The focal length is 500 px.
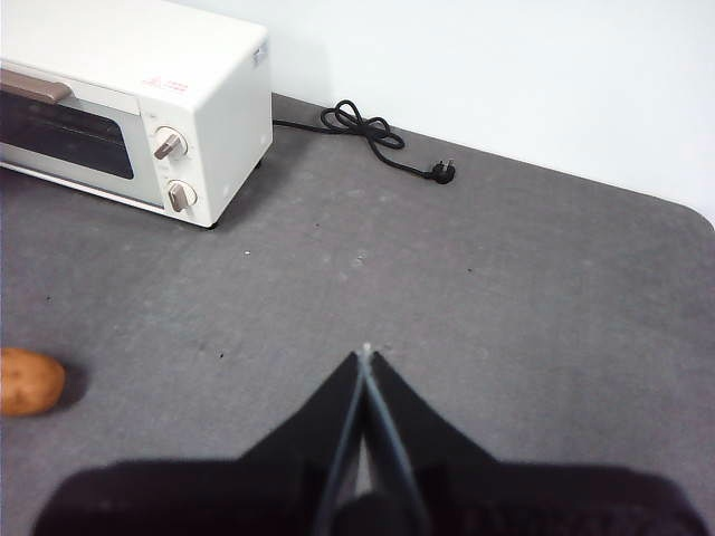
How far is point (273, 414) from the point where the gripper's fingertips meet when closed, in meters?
0.43

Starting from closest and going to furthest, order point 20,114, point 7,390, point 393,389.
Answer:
point 393,389 < point 7,390 < point 20,114

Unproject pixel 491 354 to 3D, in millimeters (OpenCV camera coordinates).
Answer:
(152, 107, 614)

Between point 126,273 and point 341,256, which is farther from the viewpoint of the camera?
point 341,256

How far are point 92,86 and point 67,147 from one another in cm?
13.1

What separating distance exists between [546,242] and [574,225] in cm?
7.2

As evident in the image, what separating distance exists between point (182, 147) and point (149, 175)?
81mm

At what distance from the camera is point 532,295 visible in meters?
0.68

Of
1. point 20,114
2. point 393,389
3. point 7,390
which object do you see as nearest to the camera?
point 393,389

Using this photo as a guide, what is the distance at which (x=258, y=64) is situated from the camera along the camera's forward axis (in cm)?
64.2

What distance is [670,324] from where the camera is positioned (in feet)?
2.24

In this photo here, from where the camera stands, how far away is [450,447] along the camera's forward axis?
0.08 m

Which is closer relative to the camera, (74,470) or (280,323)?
(74,470)

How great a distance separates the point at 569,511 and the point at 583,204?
2.802 ft

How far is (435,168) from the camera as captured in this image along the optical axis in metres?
0.82

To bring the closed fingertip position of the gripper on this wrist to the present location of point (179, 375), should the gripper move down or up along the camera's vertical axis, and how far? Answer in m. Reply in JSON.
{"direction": "down", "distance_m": 0.091}

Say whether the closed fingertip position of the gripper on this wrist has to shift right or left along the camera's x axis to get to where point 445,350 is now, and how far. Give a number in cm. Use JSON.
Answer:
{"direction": "right", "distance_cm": 9.5}

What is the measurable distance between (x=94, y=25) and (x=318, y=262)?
1.253ft

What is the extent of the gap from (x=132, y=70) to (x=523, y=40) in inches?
20.99

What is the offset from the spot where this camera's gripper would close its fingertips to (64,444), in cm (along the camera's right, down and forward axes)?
(-28.8, 14.4, 34.8)

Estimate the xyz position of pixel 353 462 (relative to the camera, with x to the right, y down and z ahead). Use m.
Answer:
(-0.003, 0.044, 0.114)

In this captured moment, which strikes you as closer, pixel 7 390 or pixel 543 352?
pixel 7 390

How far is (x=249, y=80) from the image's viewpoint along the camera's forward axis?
2.063 ft

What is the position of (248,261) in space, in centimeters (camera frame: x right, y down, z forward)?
(-15.3, -0.6, 65.4)

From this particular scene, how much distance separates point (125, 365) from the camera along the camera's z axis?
54.1 cm

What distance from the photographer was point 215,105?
558 mm

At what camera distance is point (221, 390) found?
538 millimetres
